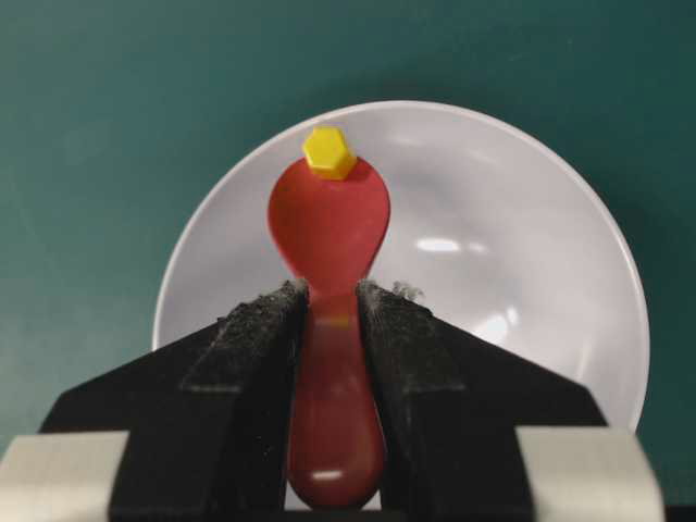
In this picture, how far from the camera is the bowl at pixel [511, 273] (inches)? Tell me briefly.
Approximately 10.2 inches.
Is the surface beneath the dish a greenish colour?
Yes, the surface under the dish is dark green or teal.
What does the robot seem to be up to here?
It seems to be using a red spoon-like tool to move a small yellow piece over or into a white dish.
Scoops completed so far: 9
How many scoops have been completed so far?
9 scoops have been completed so far.
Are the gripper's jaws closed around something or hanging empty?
They are closed around a red, spoon-like object.
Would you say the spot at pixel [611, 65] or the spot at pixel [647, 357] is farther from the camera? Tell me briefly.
My answer is the spot at pixel [611, 65].
